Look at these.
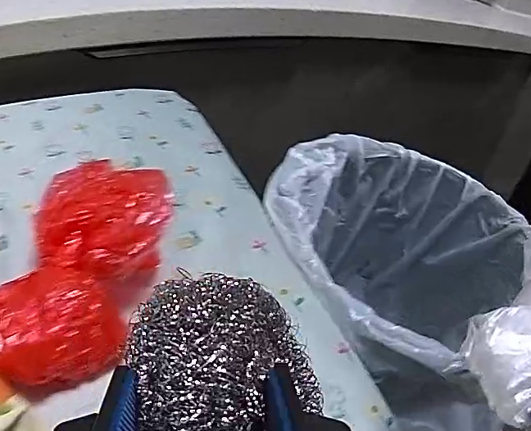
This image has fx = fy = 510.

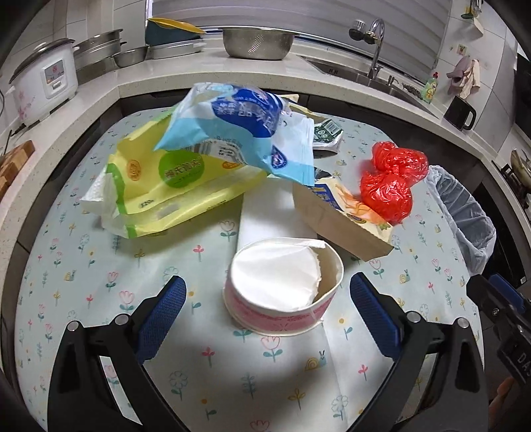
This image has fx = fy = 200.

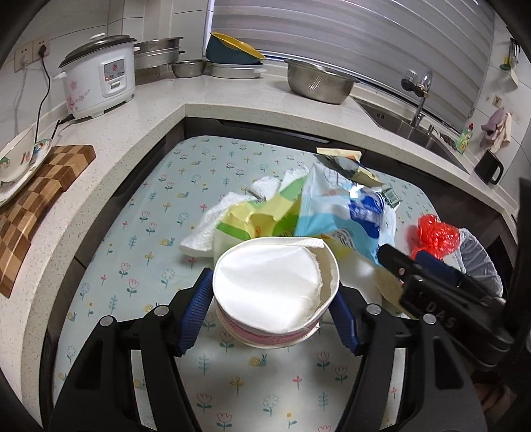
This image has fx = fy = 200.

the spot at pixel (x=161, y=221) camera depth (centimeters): 28.3
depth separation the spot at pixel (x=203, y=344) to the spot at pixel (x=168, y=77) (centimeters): 49.3
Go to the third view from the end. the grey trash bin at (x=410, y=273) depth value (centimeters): 55.7
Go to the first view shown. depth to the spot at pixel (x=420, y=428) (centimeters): 35.0
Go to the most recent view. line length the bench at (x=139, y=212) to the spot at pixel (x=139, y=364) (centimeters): 22.9
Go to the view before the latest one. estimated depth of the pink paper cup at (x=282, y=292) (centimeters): 9.6
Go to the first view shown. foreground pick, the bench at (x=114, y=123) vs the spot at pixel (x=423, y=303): bench at (x=114, y=123)
